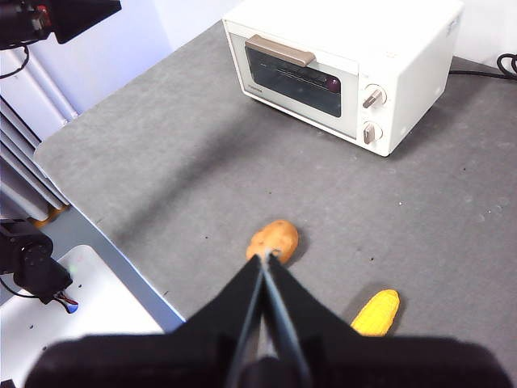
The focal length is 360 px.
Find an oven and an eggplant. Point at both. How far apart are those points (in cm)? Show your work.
Oven: at (355, 33), depth: about 56.9 cm
Eggplant: at (333, 83), depth: about 60.1 cm
Difference across the image: about 7.4 cm
Depth difference = 60.1 - 56.9 = 3.2 cm
Distance = sqrt(difference across the image^2 + depth difference^2) = sqrt(7.4^2 + 3.2^2) = 8.1 cm
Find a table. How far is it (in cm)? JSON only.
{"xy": [162, 145], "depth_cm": 79.0}
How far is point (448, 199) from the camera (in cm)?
59.9
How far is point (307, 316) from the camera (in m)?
0.087
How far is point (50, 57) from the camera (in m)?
1.368
